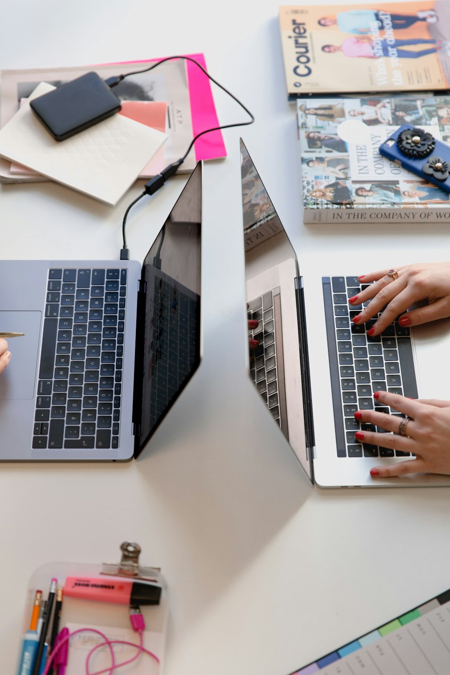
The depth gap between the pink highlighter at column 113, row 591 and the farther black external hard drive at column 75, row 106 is 0.35 m.
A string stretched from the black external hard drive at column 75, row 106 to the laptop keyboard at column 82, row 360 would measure 0.44 m.
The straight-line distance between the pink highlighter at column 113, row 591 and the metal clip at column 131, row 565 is 0.04 m.
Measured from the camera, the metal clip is 0.97 m away.
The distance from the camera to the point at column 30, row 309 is 1.15 m.
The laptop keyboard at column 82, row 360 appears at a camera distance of 1.11 m.
